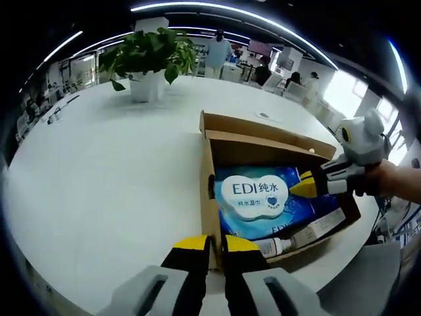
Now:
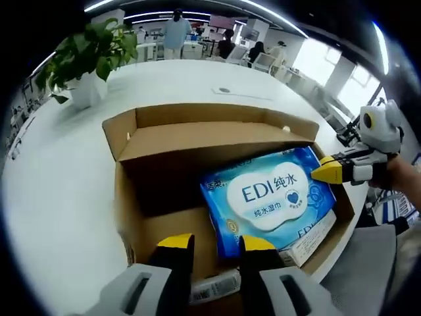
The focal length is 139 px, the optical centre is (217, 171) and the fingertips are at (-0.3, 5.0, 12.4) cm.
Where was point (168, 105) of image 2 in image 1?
[227, 116]
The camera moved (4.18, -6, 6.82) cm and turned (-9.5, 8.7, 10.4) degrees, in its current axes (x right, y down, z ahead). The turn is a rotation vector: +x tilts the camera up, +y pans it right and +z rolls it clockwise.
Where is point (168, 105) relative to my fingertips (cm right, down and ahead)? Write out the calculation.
Match in image 1: (227, 116)
Lens distortion: too large to triangulate
Depth ≈ 22.1 cm
Right of the camera ≈ -9.0 cm
Down from the camera ≈ -12.2 cm
From the fingertips = (right, down, depth) − fingertips = (-9.0, -12.2, 22.1) − (-0.3, 5.0, 12.4) = (-8.7, -17.2, 9.7) cm
Between the fingers? no
